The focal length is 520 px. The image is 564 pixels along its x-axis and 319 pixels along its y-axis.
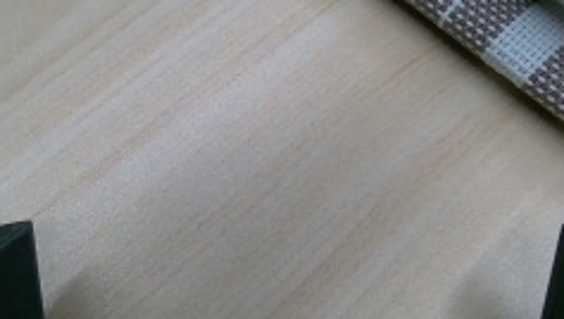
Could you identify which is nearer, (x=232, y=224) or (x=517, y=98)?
(x=232, y=224)

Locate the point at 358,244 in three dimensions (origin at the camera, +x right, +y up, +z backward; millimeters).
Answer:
(16, -18, -108)

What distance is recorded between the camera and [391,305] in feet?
0.336

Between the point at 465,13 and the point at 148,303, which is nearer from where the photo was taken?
the point at 148,303

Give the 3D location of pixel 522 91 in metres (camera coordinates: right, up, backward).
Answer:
(0.057, 0.016, -0.129)

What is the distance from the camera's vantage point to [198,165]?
4.41 inches

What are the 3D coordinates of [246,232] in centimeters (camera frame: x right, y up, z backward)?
(-0.8, -1.5, -10.6)

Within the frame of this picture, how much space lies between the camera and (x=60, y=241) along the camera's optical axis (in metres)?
0.101

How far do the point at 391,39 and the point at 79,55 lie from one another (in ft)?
0.248

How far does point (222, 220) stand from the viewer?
107 millimetres

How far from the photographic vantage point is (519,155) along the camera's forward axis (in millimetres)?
121

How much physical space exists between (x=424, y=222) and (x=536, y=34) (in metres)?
0.050

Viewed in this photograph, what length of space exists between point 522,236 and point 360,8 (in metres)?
0.068

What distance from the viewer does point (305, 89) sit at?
0.124 m

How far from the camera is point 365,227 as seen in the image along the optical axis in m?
0.109

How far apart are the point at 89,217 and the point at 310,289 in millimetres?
48

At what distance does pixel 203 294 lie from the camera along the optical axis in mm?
99

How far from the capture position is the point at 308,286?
102 millimetres

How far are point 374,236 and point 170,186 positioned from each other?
4.4 cm

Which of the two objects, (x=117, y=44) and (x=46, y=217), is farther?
(x=117, y=44)
